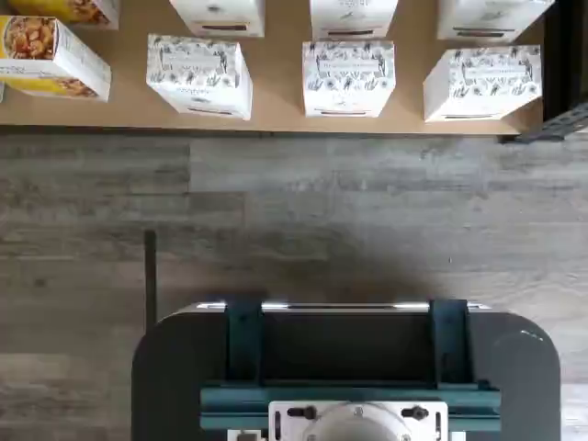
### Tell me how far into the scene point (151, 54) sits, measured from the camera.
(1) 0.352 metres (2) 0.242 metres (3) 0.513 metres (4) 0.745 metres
(4) 0.745 metres

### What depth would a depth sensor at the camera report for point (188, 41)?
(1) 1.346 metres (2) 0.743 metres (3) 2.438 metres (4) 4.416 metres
(2) 0.743 metres

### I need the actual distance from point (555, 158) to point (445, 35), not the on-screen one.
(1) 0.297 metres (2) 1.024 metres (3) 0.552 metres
(1) 0.297 metres

